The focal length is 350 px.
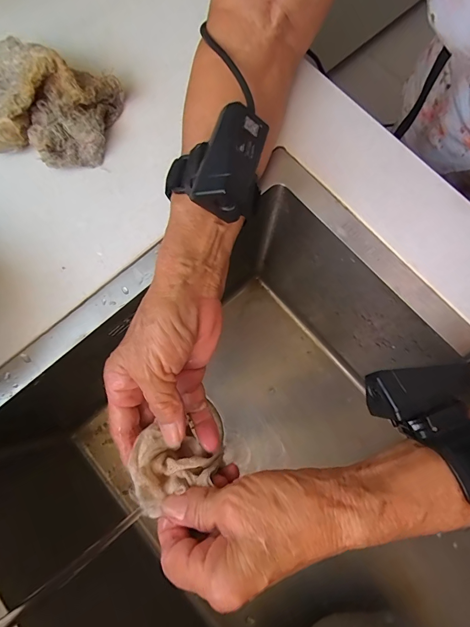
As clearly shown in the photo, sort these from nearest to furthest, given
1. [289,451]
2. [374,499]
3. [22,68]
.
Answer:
[374,499] → [22,68] → [289,451]

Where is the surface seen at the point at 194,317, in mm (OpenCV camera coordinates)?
(-27, 2, 231)

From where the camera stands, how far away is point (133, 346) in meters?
0.227

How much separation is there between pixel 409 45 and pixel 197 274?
1550 mm

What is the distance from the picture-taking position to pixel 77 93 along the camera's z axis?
0.879 feet

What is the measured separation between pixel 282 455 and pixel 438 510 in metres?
0.466

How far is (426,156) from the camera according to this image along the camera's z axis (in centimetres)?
48.5

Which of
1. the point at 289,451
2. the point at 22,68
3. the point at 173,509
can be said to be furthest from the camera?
the point at 289,451

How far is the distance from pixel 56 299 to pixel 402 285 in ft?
0.903

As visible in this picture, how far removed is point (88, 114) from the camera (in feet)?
0.924

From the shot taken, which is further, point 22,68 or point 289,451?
point 289,451

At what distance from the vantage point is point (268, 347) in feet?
2.231

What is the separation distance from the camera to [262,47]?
256 mm

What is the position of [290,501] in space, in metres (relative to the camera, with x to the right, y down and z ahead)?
(0.030, 0.103, 0.196)

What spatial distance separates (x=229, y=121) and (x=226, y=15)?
109 mm

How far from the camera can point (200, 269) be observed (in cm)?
23.7

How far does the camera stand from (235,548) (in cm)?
19.2

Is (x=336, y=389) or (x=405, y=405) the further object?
(x=336, y=389)

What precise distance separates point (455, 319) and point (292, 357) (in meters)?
0.419

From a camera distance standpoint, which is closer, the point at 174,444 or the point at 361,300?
the point at 174,444

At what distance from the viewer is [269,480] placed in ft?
0.681

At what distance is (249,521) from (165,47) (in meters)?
0.480

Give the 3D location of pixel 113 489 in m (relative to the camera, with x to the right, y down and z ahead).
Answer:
(-0.151, 0.218, 0.435)
